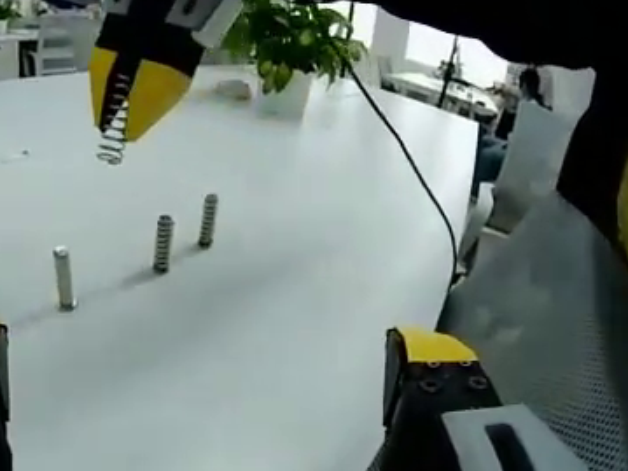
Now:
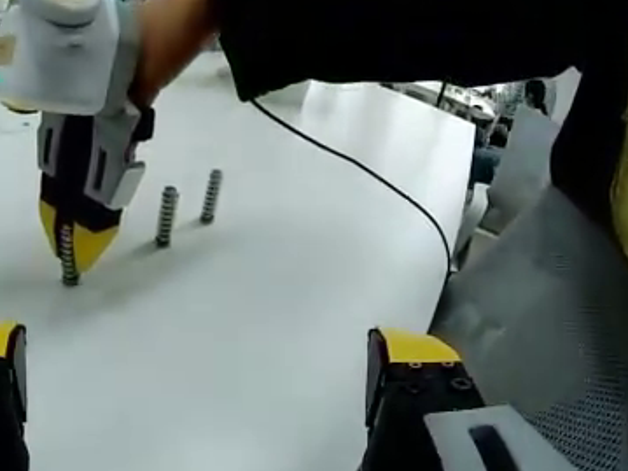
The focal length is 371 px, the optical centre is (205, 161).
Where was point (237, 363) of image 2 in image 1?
[244, 380]
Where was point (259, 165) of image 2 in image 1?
[262, 179]
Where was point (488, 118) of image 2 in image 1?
[492, 113]
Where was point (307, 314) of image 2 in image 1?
[313, 327]
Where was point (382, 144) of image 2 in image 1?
[387, 149]
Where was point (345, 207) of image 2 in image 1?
[350, 216]
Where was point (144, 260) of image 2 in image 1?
[143, 284]
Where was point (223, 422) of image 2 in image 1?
[231, 439]
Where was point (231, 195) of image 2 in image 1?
[229, 217]
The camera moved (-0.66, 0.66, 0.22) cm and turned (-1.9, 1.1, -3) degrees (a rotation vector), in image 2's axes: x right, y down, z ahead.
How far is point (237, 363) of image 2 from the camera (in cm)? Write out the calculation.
Same point in image 1: (244, 380)
Lens distortion: too large to triangulate
Depth by eye: about 23.1 cm
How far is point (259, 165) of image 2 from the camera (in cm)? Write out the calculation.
Same point in image 1: (262, 179)
Lens distortion: small
Corrected for the turn = (262, 179) rotated by (1.9, -1.1, 3) degrees = (254, 169)
Parallax in x = 254 - 259 = -5 px, too small to triangulate
Depth by eye: about 55.6 cm
